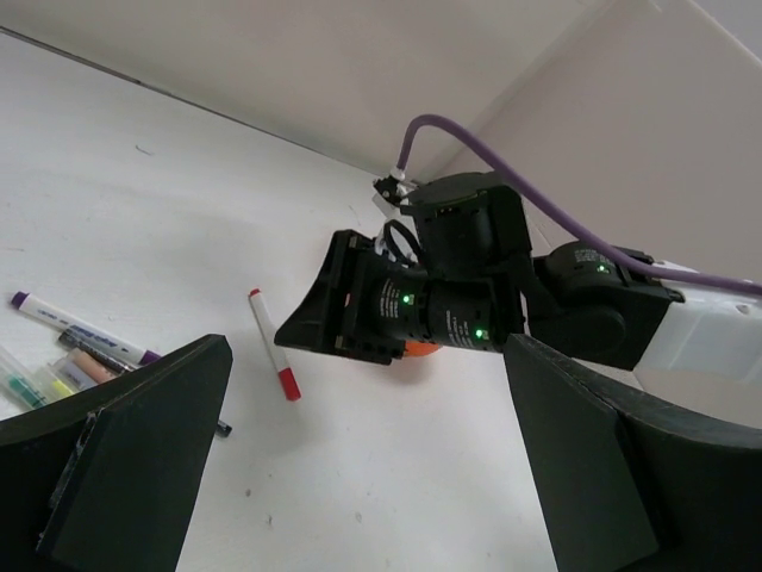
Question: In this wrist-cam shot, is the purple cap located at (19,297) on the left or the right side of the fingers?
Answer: left

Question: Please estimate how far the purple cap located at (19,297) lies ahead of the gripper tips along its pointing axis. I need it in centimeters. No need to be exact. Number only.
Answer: 12

